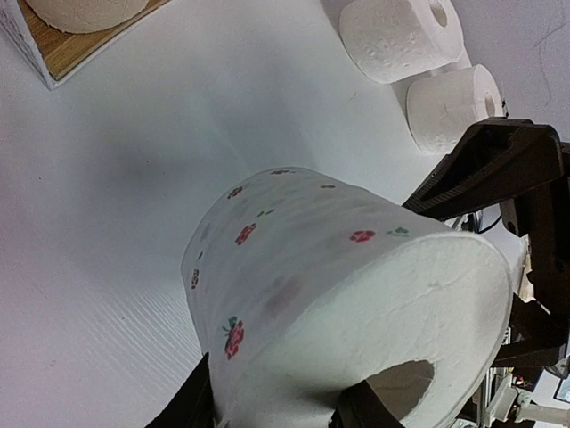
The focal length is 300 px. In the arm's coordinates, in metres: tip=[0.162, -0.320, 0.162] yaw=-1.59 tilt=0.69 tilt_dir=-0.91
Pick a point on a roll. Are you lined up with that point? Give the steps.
Roll: at (338, 294)
Where the gripper would land if lowered vertically: (169, 270)
Gap right in the image ~ -0.009 m, after correcting for the viewing angle (in raw pixels, the point is right of the landing spot)
Gap up in the image ~ 0.038 m, after correcting for the viewing angle (in raw pixels, the point is below the landing spot)
Image right, in the arm's axes = (cos(yaw), sin(yaw)) = (cos(-1.59), sin(-1.59)) = (-0.019, -1.000)
Image up, in the arm's axes = (-sin(yaw), cos(yaw)) = (1.000, -0.019)
Move = gap right * image right + gap up * image up = -0.009 * (-0.019, -1.000) + 0.038 * (1.000, -0.019) = (0.038, 0.008) m
Goal = tip + move = (0.162, -0.320) + (0.038, 0.008) = (0.200, -0.312) m
Length of the move = sqrt(0.038**2 + 0.008**2) = 0.039 m
Lined up (within 0.02 m)? 0.039 >= 0.02, so no
